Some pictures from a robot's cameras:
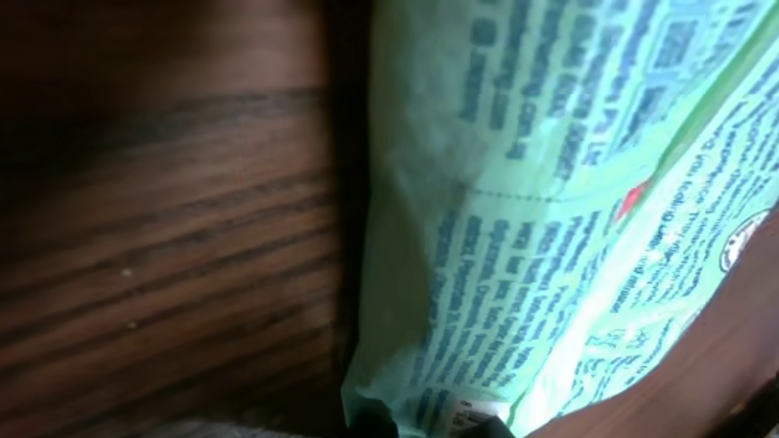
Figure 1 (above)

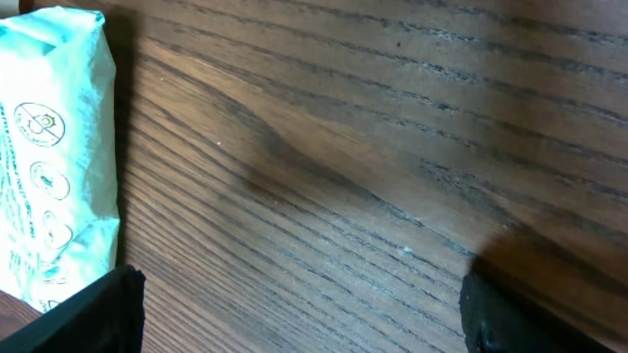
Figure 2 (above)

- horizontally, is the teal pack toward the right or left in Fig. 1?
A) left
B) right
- B) right
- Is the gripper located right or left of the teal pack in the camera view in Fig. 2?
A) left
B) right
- B) right
